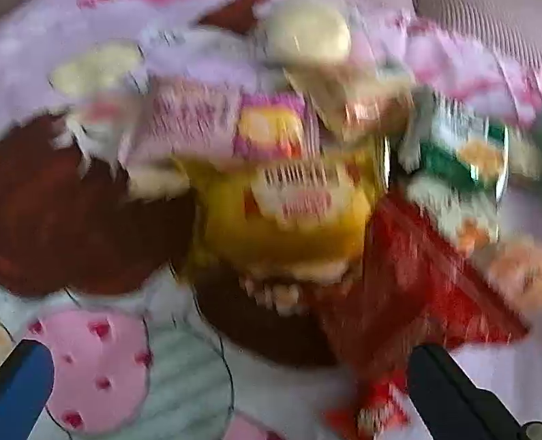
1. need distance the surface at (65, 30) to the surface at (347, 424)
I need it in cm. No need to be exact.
~34 cm
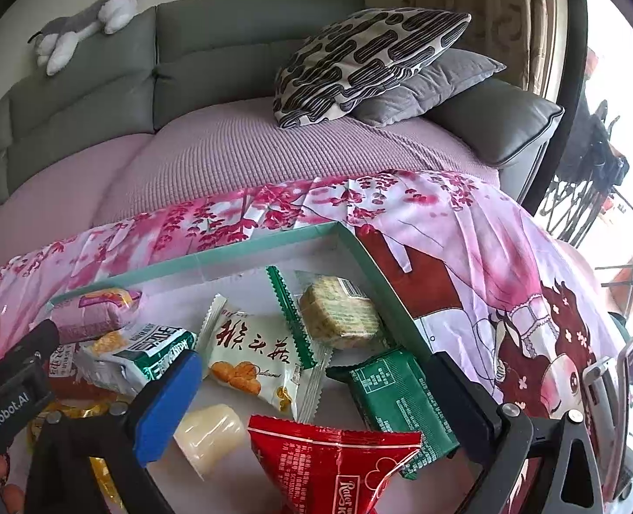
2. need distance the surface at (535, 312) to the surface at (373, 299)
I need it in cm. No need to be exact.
~16 cm
